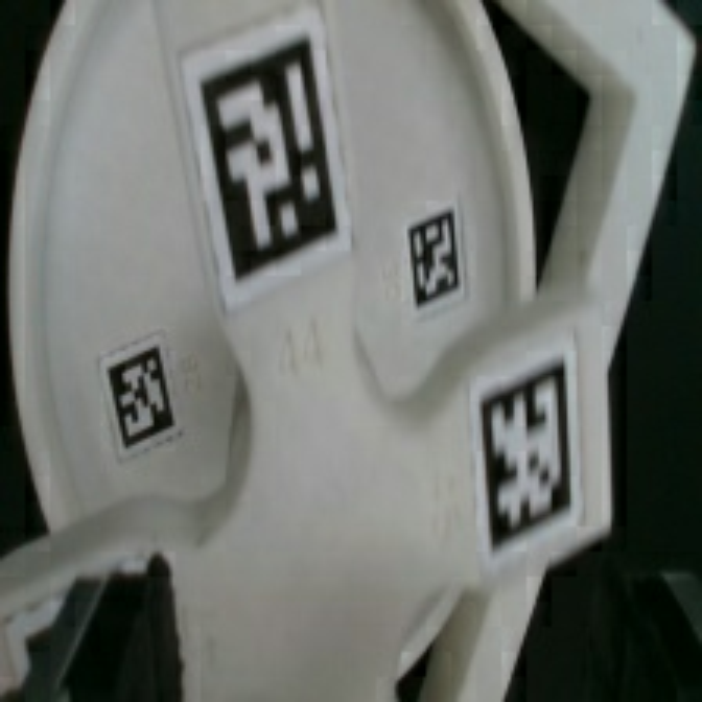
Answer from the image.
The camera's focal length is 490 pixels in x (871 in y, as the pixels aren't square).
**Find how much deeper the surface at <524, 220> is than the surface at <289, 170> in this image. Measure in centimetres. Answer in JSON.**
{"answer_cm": 12}

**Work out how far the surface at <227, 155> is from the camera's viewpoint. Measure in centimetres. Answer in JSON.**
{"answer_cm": 9}

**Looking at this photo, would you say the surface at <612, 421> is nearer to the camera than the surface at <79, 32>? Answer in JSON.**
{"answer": false}

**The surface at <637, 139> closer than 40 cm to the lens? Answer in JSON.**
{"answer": true}

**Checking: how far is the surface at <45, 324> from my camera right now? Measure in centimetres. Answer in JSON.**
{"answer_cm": 19}

